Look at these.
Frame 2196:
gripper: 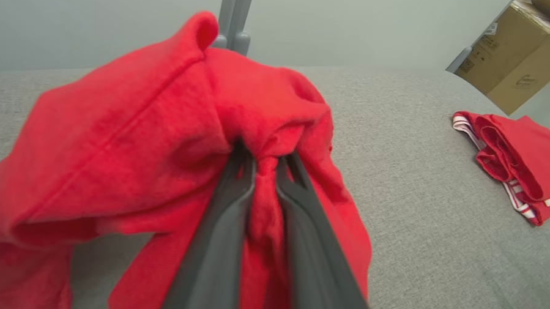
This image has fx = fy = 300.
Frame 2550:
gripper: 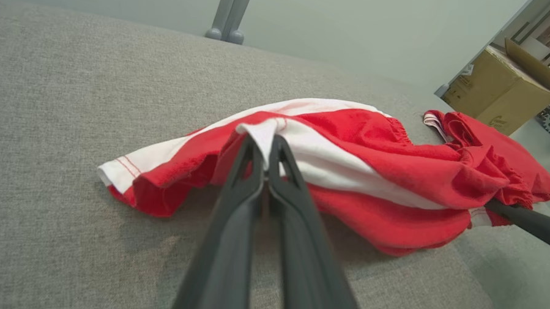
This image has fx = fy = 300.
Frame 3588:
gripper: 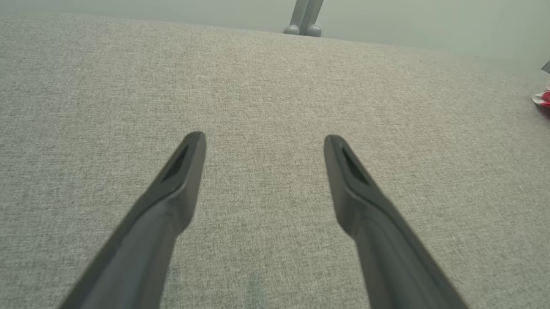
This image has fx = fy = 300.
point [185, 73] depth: 24.4 cm
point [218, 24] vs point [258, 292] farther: point [218, 24]
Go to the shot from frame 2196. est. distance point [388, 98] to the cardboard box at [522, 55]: 82.0 cm
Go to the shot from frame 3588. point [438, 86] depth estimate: 33.9 cm
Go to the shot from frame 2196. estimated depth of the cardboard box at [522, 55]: 90.7 cm
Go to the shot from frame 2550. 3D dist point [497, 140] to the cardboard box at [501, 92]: 71.7 cm
